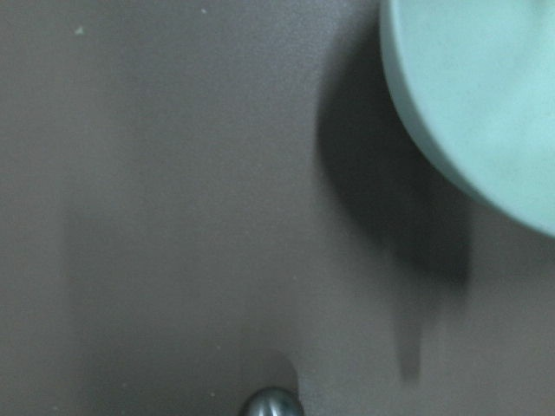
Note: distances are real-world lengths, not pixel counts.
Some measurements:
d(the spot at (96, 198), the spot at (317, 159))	8.7 centimetres
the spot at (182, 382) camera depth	16.0 centimetres
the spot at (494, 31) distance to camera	15.5 centimetres
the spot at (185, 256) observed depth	15.7 centimetres
